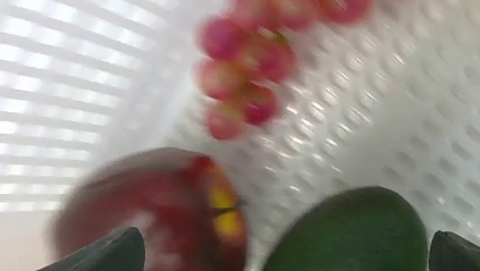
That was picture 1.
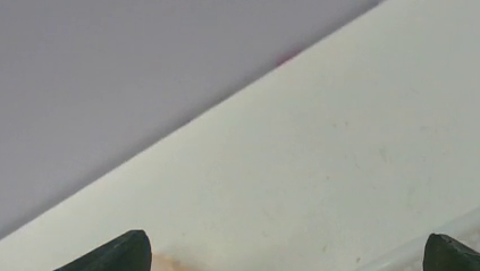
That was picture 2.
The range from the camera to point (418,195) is 527 millimeters.
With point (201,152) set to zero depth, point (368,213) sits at -220 millimeters.
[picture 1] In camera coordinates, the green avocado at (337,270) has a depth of 181 millimeters.
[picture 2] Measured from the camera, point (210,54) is 766 millimeters away.
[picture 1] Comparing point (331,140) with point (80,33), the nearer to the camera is point (80,33).
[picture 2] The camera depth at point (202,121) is 812 millimeters.
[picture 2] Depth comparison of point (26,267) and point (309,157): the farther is point (26,267).
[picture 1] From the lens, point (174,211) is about 189 millimeters away.
